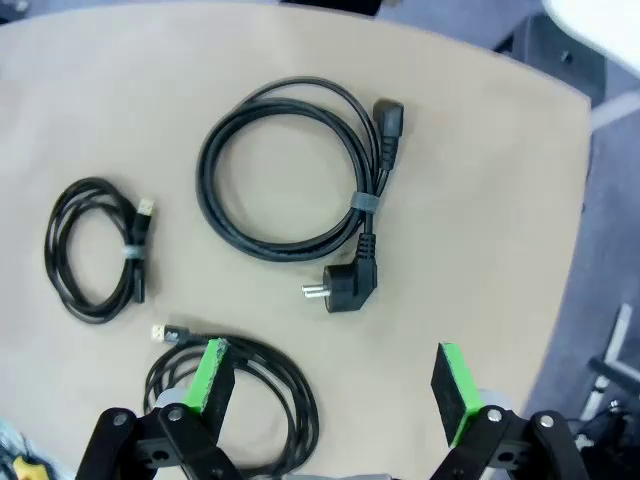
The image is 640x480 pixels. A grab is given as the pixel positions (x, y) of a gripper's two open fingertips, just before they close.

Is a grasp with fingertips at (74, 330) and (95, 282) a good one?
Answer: Yes

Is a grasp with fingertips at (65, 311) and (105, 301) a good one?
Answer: No

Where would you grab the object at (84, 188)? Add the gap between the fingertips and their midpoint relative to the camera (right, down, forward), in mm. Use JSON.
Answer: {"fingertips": [[95, 220], [97, 169]], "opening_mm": 52, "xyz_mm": [-226, -53, 313]}

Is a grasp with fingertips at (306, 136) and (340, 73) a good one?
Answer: Yes

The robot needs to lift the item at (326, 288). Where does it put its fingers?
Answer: [[314, 142], [391, 87]]

